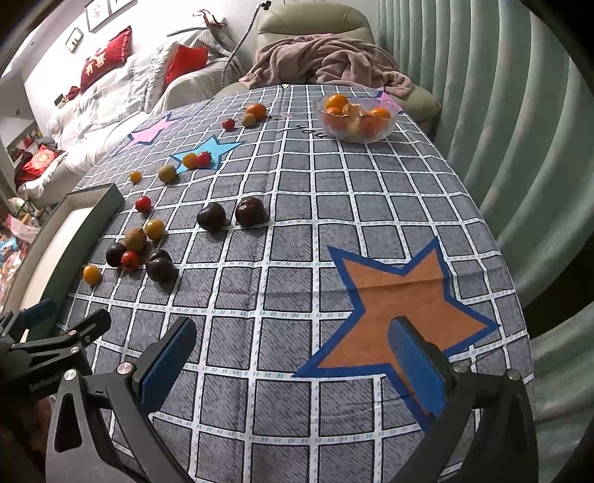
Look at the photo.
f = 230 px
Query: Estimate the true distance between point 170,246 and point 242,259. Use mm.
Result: Roughly 83 millimeters.
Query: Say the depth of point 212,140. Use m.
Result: About 0.341 meters from the camera.
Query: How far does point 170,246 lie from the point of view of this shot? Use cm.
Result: I'd estimate 20.3 centimeters.
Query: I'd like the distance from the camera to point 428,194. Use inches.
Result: I'd say 8.5 inches.
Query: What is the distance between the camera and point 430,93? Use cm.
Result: I'd say 65.4 centimeters.
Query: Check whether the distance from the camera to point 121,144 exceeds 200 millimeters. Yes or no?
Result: yes
